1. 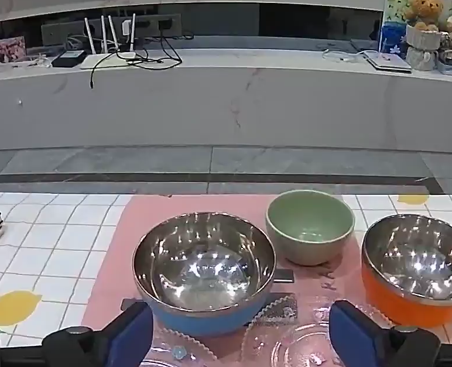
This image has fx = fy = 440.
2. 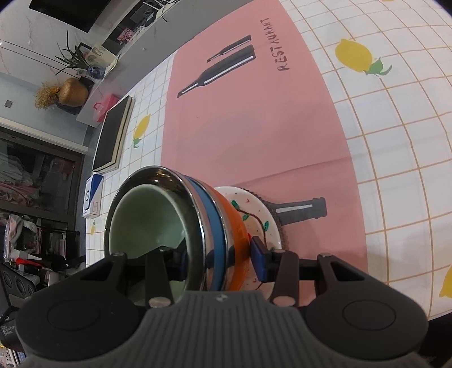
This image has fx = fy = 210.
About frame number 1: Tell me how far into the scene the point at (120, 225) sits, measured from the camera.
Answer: 53.5 centimeters.
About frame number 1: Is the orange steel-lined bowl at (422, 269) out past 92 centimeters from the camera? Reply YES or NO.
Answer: NO.
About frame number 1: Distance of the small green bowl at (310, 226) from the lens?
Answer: 49.6 centimeters.
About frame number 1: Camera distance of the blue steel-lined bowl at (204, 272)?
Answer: 40.7 centimeters.
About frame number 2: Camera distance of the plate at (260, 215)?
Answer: 20.1 centimeters.
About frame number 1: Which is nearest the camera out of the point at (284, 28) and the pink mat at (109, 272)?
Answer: The pink mat at (109, 272).
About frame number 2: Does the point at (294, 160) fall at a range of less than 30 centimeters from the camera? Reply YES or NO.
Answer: YES.
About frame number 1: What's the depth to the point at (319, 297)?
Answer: 42.6 centimeters.
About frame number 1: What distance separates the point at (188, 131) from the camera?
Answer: 156.0 centimeters.
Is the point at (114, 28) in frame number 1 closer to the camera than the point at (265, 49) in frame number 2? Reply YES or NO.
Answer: NO.
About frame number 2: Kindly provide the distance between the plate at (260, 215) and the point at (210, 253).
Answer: 10.0 centimeters.
